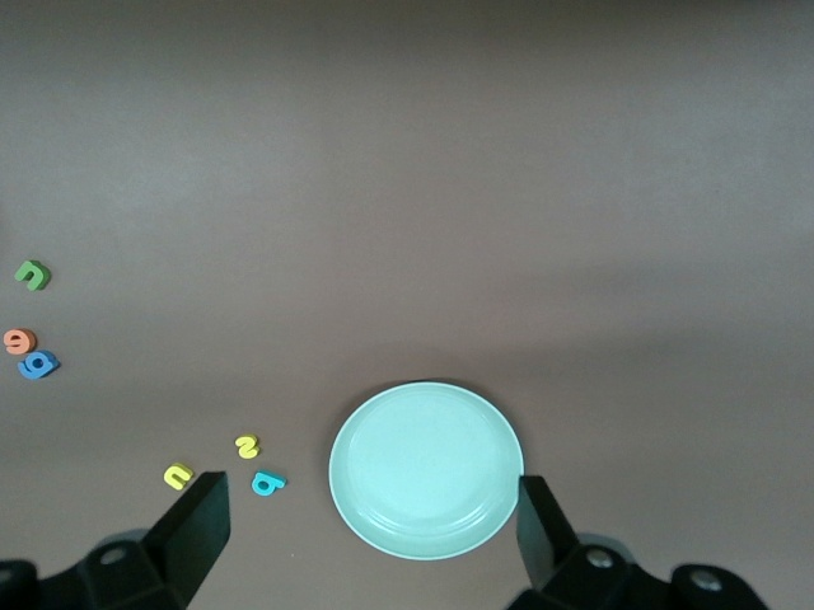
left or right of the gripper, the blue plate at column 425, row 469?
Looks like right.
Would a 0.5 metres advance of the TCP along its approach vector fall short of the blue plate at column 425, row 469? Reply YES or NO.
NO
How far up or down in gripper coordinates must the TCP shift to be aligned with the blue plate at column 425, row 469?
It's 0.152 metres down in the gripper's frame.
